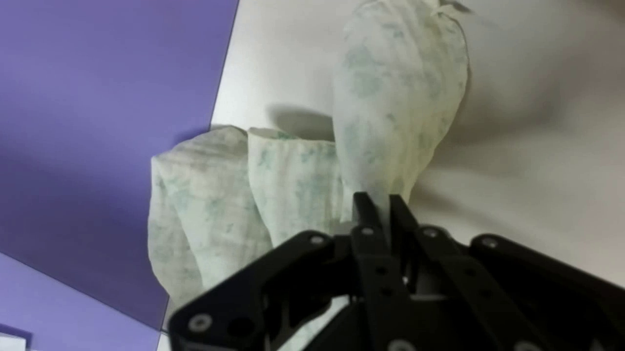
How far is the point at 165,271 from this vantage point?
8.30 inches

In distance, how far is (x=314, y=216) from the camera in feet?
0.586

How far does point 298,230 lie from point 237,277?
80 millimetres

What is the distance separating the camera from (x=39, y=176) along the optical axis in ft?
0.728

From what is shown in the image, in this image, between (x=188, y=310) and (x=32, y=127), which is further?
(x=32, y=127)

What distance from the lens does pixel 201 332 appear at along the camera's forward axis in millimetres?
81

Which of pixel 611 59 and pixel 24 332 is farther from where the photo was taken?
pixel 24 332

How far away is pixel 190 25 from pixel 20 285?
23.1 centimetres

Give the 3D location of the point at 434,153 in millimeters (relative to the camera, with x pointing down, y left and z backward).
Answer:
(-15, -73, -217)

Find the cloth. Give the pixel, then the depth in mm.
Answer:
(400,92), 166 mm

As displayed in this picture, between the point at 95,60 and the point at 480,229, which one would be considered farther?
the point at 480,229

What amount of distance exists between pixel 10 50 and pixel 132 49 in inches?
2.50

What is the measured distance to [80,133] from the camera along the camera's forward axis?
20.9 cm

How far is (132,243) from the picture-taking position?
245mm

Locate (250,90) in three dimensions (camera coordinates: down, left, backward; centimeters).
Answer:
(-4.8, 3.6, -19.9)

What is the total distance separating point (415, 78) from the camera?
0.169 m

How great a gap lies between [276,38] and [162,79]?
66mm

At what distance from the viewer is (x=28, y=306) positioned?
270 mm
